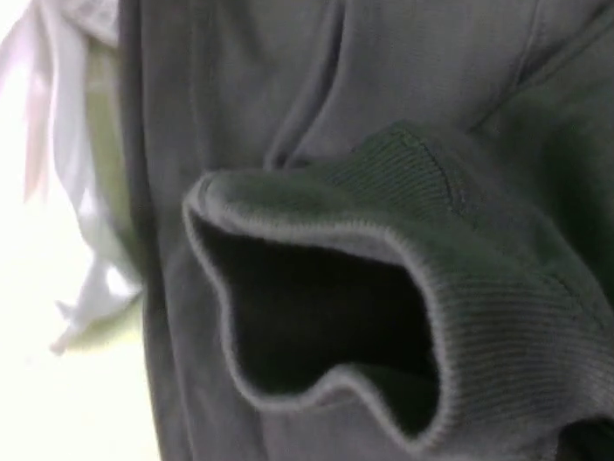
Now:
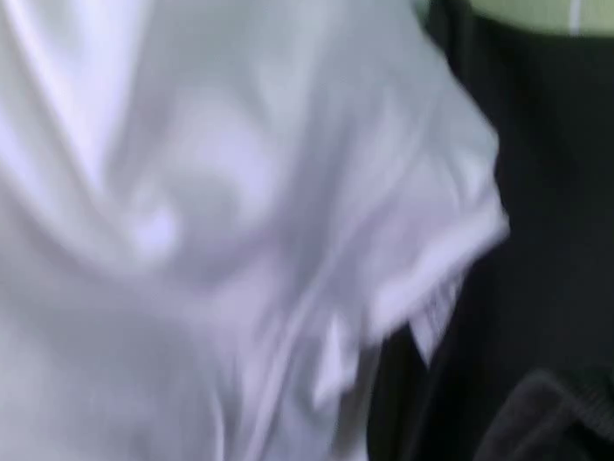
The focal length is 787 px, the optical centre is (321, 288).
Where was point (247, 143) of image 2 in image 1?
out of view
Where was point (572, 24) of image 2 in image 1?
out of view
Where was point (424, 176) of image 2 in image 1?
out of view
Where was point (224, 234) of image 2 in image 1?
out of view
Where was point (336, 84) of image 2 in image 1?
out of view
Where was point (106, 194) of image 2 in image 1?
out of view
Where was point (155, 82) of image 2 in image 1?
out of view
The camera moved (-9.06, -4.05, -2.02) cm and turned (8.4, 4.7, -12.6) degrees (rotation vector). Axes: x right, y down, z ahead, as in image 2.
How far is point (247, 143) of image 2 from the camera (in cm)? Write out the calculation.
Match in image 1: out of view, so can't triangulate
Depth by eye ~ 13.9 cm
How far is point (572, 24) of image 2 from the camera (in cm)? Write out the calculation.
Match in image 1: out of view, so can't triangulate
Depth by eye ~ 23.2 cm
